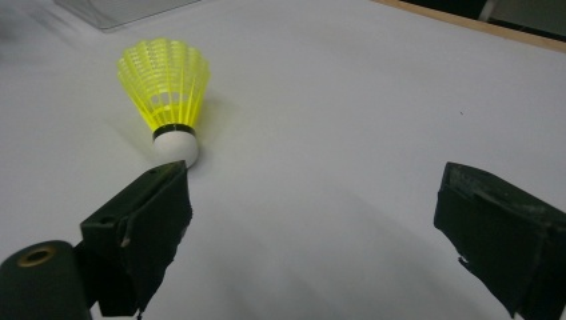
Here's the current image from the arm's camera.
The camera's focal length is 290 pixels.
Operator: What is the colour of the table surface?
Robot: White or light grey
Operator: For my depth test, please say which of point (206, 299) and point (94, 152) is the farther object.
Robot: point (94, 152)
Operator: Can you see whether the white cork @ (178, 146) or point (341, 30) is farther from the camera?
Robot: point (341, 30)
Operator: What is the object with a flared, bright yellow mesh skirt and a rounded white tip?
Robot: A badminton shuttlecock
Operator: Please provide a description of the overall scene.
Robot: A shuttlecock rests on a pale, smooth surface, towards the left of the view. Two dark gripper fingers extend into the frame from the lower left and lower right. Part of a clear or greyish item is visible at the top left, and a light brown edge runs along the top right.
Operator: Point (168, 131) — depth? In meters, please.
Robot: 0.177
